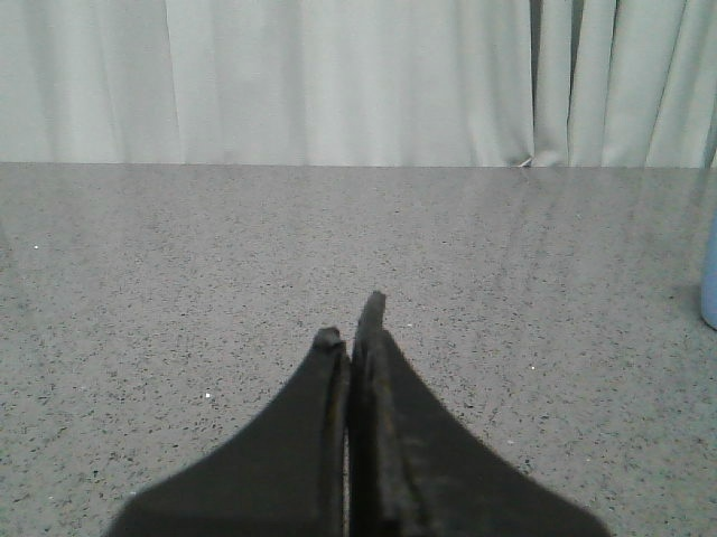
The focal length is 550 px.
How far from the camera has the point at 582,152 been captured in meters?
0.844

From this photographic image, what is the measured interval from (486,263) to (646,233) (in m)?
0.214

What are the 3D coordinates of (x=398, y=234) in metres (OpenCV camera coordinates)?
(0.043, -0.010, 0.611)

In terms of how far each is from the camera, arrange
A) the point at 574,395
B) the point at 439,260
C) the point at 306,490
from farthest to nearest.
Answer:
the point at 439,260
the point at 574,395
the point at 306,490

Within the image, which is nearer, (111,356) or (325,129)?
(111,356)

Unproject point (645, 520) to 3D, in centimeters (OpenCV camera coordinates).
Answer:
(14.8, 14.3, 28.5)

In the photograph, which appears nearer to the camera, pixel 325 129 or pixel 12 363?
pixel 12 363

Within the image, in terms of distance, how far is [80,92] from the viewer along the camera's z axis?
30.95 inches

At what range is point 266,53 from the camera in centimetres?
76.8

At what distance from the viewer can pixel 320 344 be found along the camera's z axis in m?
0.114

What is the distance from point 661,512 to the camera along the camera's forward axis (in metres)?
0.290

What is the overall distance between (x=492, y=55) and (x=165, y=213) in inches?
19.41

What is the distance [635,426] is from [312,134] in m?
0.606

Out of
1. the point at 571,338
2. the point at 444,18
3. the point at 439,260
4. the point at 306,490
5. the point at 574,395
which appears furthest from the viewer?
the point at 444,18

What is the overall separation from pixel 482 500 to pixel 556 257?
533 mm

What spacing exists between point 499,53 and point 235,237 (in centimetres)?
45.8

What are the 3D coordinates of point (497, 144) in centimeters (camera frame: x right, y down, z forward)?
(21.1, -15.1, 84.0)

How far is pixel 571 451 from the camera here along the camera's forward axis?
0.327 metres

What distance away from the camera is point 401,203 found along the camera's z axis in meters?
0.702

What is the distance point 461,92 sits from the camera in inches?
31.55

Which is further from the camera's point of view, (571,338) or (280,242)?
(280,242)

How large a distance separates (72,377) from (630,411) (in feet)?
1.229

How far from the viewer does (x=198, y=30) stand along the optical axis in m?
0.749
